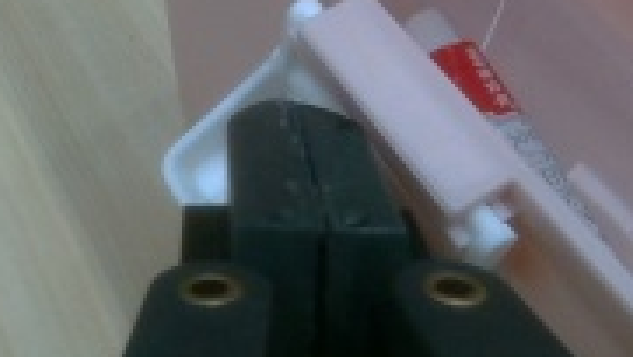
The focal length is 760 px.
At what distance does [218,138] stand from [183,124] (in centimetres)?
14.8

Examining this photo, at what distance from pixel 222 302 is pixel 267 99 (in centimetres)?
3.3

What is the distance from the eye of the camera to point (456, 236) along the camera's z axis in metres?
0.076

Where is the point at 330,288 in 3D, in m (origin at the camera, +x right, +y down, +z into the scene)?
(0.001, 0.010, 0.075)

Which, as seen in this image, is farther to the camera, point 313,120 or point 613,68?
point 613,68

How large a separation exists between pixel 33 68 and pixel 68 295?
3.27 inches

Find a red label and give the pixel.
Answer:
[470, 82]

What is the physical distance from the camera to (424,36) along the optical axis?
0.264 metres

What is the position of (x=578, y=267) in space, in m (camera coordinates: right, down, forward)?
(0.023, 0.008, 0.073)

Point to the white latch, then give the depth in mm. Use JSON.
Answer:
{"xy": [302, 89], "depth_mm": 92}

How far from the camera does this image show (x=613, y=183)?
0.242 m

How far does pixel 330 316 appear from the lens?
7.6 centimetres

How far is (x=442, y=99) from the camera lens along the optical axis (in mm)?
92

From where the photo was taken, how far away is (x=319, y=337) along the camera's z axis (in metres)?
0.077

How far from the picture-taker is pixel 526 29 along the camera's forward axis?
269 mm

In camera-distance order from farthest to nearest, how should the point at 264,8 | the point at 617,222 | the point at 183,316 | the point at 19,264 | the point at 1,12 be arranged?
the point at 1,12, the point at 617,222, the point at 19,264, the point at 264,8, the point at 183,316

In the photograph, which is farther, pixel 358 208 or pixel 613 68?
pixel 613 68

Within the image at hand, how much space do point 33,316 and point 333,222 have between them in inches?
6.17

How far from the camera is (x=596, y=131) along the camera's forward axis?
25.1 cm
